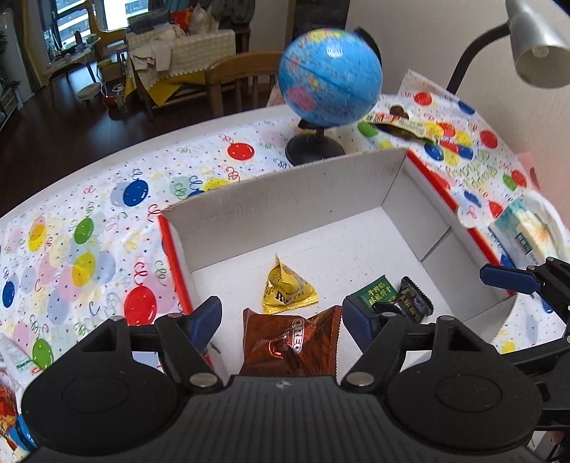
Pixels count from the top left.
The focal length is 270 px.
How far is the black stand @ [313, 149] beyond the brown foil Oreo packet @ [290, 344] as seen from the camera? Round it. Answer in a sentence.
Taking the brown foil Oreo packet @ [290, 344] as the reference, the black stand @ [313, 149] is farther away by 20 cm.
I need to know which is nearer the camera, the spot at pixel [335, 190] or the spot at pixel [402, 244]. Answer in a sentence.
Depth-wise, of the spot at pixel [335, 190] and the spot at pixel [402, 244], the nearer is the spot at pixel [335, 190].
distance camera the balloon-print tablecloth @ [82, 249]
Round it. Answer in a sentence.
In camera coordinates, the balloon-print tablecloth @ [82, 249] has a depth of 29 cm.
